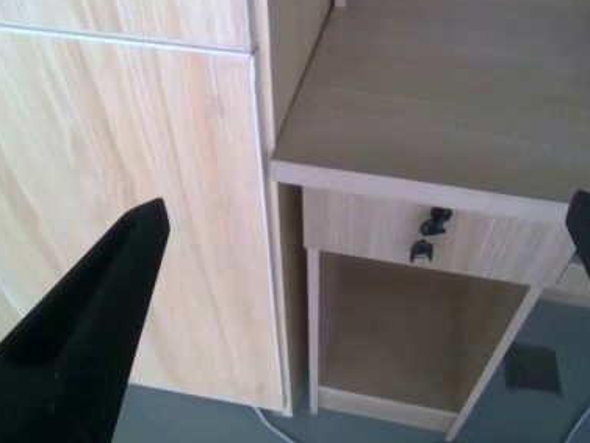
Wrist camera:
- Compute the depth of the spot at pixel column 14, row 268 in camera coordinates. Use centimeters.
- The spot at pixel column 14, row 268 sits about 83.7 cm away.
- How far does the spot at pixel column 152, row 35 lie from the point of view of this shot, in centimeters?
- That's 44.6 cm.
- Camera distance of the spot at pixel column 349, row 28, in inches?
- Looks like 26.7 in.
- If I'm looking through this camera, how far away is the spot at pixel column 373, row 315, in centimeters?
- Estimated at 108.7 cm.
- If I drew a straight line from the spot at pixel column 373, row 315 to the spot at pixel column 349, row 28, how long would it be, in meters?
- Around 0.621 m, point to point.
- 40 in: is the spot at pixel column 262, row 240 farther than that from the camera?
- No.
